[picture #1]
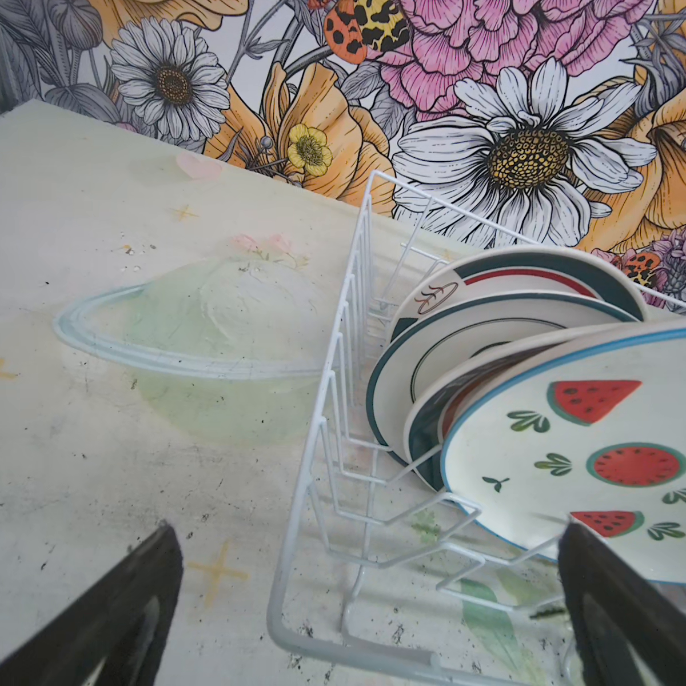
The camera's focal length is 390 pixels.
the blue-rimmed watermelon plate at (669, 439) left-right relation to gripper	right
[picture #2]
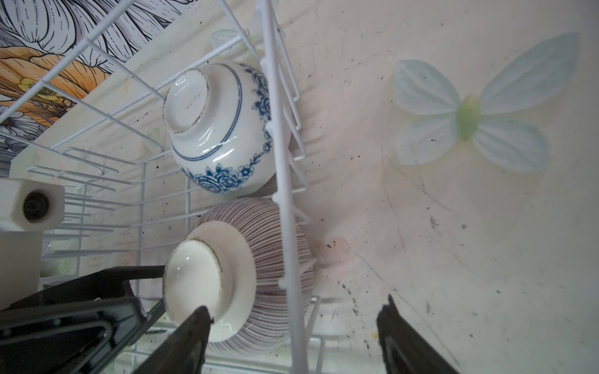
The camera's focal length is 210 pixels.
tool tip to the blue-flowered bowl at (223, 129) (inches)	4.7
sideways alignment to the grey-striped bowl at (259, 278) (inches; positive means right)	-0.7
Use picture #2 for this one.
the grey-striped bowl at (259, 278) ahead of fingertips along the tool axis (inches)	1.1
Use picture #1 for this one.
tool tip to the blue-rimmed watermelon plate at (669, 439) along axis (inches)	2.7
